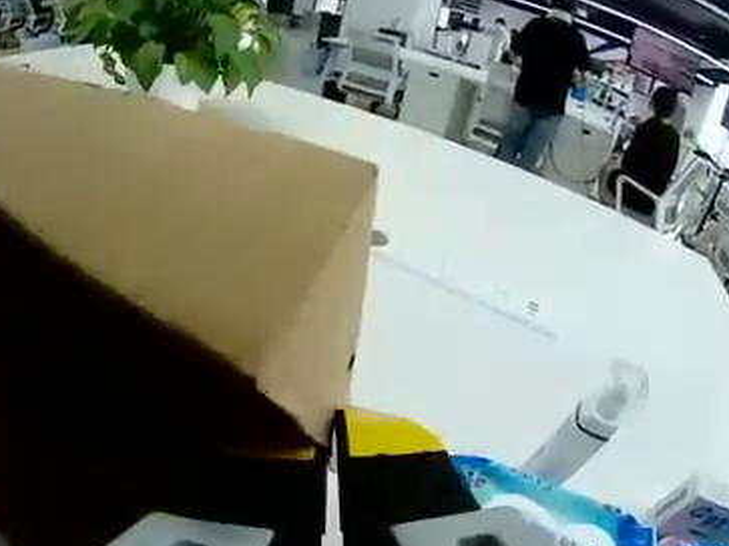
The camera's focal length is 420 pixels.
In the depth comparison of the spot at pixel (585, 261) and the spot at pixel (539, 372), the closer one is the spot at pixel (539, 372).
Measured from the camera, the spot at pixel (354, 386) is 31.9 centimeters away.
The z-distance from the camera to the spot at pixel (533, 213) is 71.9 centimeters.
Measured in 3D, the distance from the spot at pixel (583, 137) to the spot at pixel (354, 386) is 287.4 centimeters.
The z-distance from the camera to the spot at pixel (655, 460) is 29.8 centimeters.
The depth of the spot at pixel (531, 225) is 67.2 centimeters.
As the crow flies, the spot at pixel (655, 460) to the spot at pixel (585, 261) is 37.3 centimeters.
